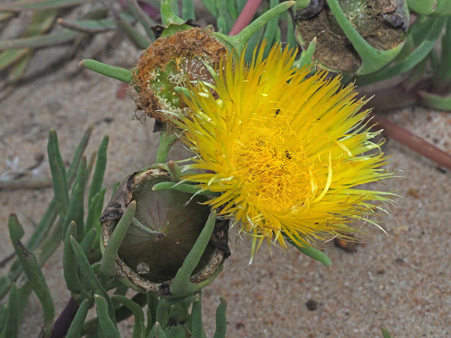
Operator: How far off is the flower center @ (274, 169) from whoever took this picture?
Robot: It's 8.7 in away.
Operator: What is the depth value of the spot at pixel (234, 281)?
Robot: Somewhere near 12.0 in.
Operator: how far away is the yellow flower @ (282, 150) from the camera in this shot
Robot: Somewhere near 8.8 in.
Operator: Camera distance of the green seed capsule @ (159, 234)?
Robot: Estimated at 8.3 in.
Operator: What depth would a depth sensor at the camera report for the withered flower head @ (174, 70)?
Robot: 9.6 in or so.
Operator: Estimate depth: the spot at pixel (344, 59).
Robot: Depth: 10.4 in.
Operator: Length of the straight line joining the spot at pixel (214, 119) and the yellow flower @ (282, 150)?
Robot: About 1.0 in apart.
Operator: How far off is the spot at pixel (214, 119) from whoever took this picture?
Robot: Approximately 8.3 in.
